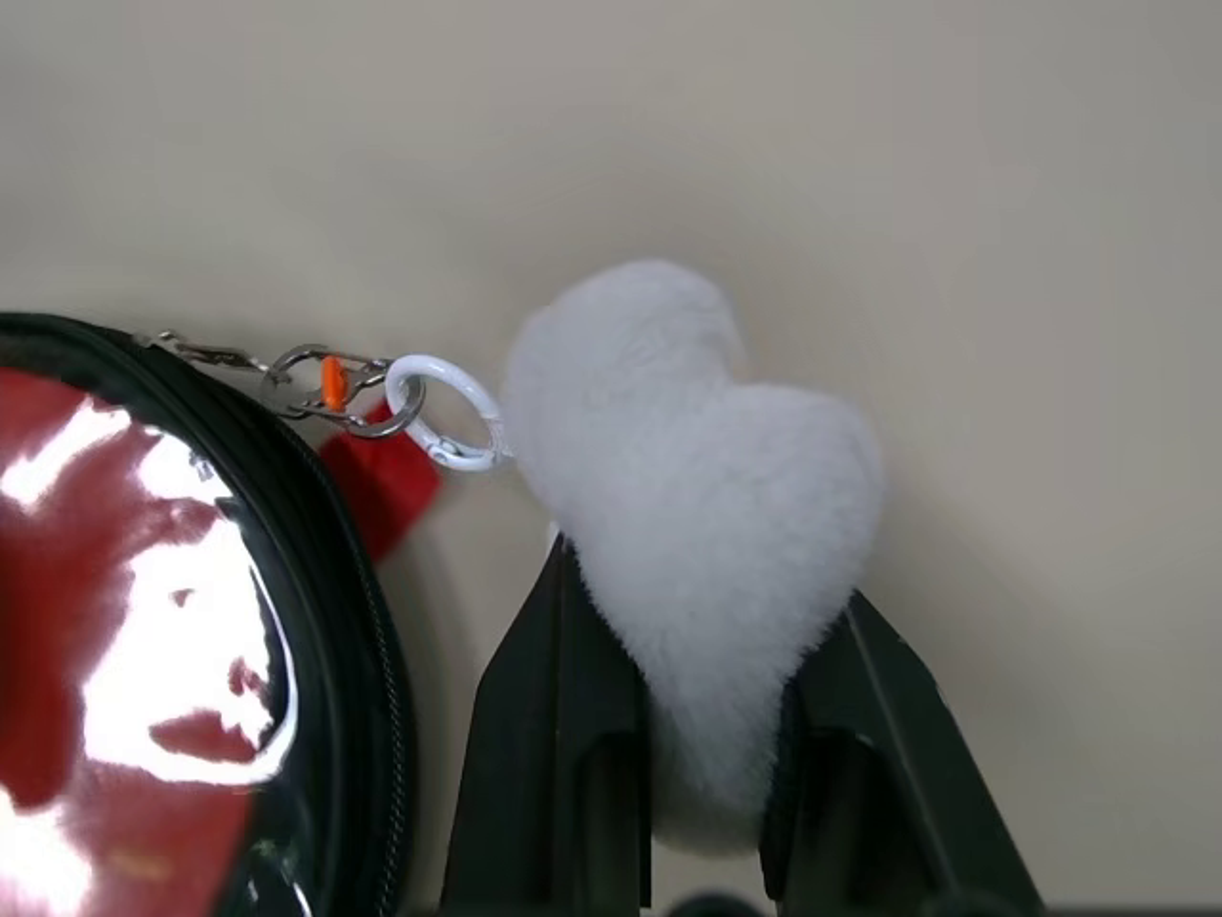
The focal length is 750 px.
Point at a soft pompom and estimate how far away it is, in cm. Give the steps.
Pixel: (715, 501)
Opposite edges: (591, 592), (882, 483)
Span in the image = √((882 - 591)² + (592 - 483)²) = 311 px
Real span ≈ 2.8 cm
Distance = focal length × real span / span in the image = 750 × 2.8 / 311 = 6.8 cm
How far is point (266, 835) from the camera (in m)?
0.131
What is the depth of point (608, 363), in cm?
7.6
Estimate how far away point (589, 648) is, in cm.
6.4
